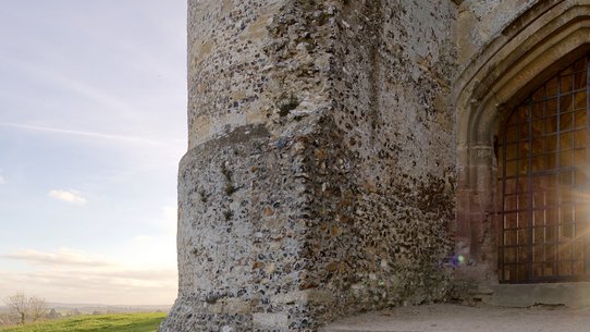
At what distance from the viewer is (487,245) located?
10.7 meters

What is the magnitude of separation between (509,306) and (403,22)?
4718mm

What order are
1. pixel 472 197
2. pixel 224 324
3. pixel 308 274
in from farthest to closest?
pixel 472 197 → pixel 224 324 → pixel 308 274

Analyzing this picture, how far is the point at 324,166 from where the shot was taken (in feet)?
26.6

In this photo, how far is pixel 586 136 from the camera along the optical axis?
10.3 meters

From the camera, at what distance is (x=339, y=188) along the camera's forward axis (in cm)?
832

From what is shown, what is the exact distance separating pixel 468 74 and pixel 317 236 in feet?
15.4

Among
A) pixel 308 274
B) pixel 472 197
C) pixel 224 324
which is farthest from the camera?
pixel 472 197

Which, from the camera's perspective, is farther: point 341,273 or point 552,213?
point 552,213

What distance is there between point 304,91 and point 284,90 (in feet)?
0.99

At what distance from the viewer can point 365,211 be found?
8.80 meters

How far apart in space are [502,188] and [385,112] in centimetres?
300

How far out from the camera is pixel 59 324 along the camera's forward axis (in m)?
19.5

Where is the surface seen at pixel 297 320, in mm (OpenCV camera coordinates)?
(34, 1794, 7610)

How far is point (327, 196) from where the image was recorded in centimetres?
810

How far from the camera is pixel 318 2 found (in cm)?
862

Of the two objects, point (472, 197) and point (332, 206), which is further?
point (472, 197)

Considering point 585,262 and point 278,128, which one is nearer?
point 278,128

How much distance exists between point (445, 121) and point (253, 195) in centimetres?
385

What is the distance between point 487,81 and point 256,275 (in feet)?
17.4

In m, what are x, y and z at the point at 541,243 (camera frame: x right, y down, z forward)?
(4.01, 1.24, 10.47)

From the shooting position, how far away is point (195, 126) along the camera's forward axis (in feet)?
34.8

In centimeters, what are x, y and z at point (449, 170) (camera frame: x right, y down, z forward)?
(261, 6, 1080)
